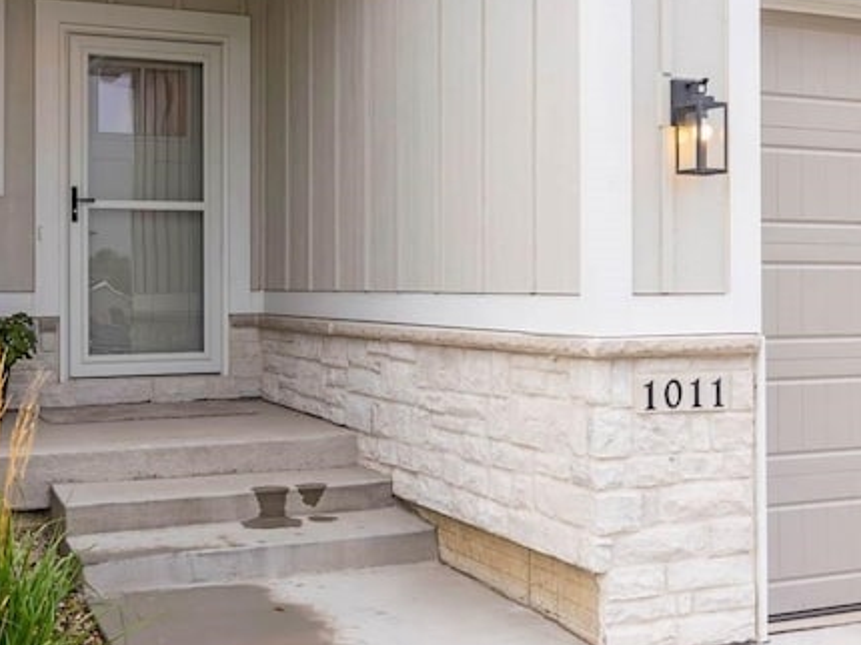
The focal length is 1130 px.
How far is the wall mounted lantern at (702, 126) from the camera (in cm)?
366.2
